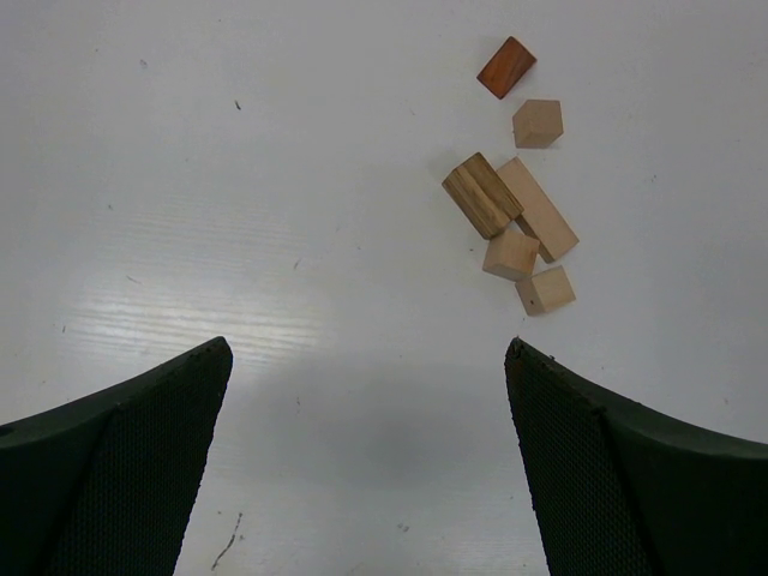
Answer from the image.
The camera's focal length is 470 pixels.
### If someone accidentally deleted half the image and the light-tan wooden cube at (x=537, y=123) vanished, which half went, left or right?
right

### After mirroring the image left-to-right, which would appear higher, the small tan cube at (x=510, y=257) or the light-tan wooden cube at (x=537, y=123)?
the light-tan wooden cube

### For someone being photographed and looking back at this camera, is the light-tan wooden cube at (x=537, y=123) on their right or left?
left

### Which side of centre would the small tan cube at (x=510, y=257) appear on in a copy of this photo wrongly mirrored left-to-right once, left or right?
left

